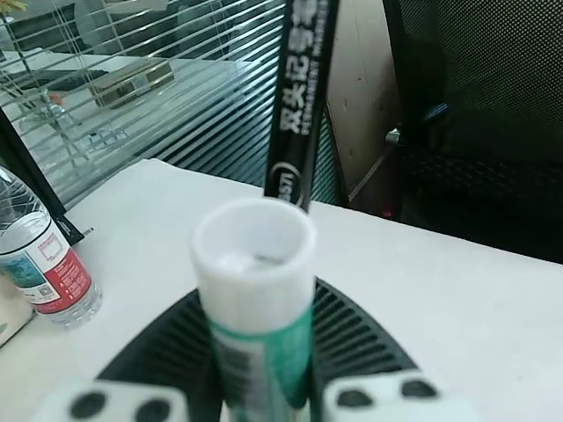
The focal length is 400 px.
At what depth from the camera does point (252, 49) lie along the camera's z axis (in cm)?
86.5

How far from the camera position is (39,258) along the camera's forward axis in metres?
0.370

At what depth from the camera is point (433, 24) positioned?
0.577 m

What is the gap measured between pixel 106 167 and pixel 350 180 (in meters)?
0.693

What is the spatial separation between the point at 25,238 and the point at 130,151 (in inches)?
15.16

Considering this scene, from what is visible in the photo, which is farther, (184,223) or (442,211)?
(442,211)

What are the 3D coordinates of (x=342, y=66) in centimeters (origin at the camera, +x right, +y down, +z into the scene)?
(13.0, -35.5, 97.4)

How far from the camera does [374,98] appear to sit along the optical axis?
1.094m

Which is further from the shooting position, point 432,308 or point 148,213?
point 148,213

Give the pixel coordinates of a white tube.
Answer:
[254, 263]

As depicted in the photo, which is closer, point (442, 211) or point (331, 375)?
point (331, 375)

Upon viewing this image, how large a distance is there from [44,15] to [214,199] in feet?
1.172

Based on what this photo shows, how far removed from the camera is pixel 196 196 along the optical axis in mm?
589

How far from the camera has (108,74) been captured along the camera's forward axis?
0.657 meters

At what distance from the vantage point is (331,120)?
1.019m

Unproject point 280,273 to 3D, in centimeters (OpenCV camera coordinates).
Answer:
(-0.2, 1.2, 7.8)

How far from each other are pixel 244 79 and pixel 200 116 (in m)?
0.139

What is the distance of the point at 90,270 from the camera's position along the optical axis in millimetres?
499
